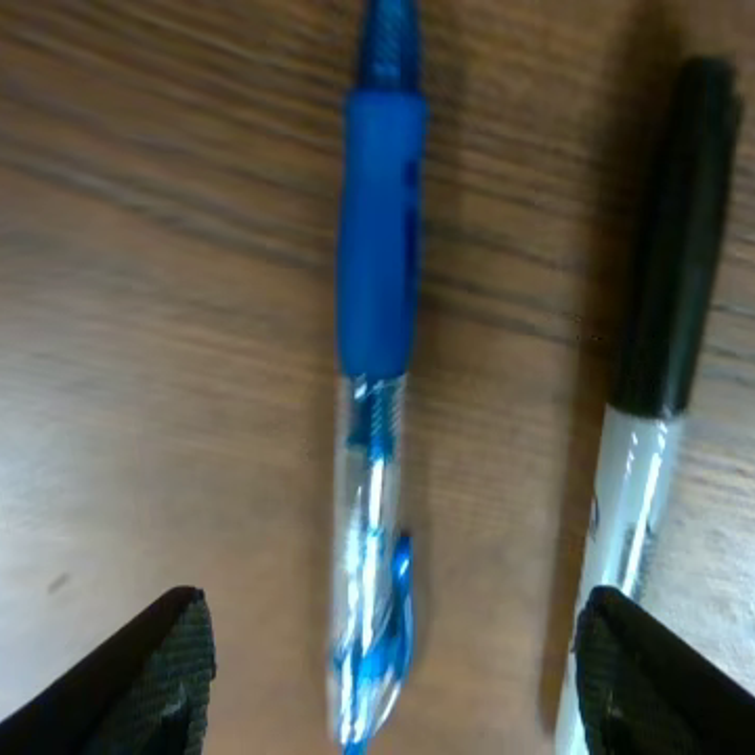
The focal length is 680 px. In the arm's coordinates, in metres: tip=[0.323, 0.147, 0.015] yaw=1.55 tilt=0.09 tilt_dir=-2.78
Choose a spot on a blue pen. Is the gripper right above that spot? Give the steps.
Blue pen: at (384, 105)
Spot straight below the gripper: (401, 519)
Gap right in the image ≈ -0.002 m
Gap up in the image ≈ 0.067 m
Image right, in the arm's axes = (cos(yaw), sin(yaw)) = (cos(1.55), sin(1.55)) = (0.021, 1.000)
Image up, in the arm's axes = (-sin(yaw), cos(yaw)) = (-1.000, 0.021)
Move = gap right · image right + gap up · image up = -0.002 · (0.021, 1.000) + 0.067 · (-1.000, 0.021) = (-0.067, -0.001) m
Target = tip + move = (0.323, 0.147) + (-0.067, -0.001) = (0.256, 0.146) m
Length of the move = √((-0.067)² + (-0.001)²) = 0.067 m
Lined up (within 0.02 m)? 0.067 ≥ 0.02, so no
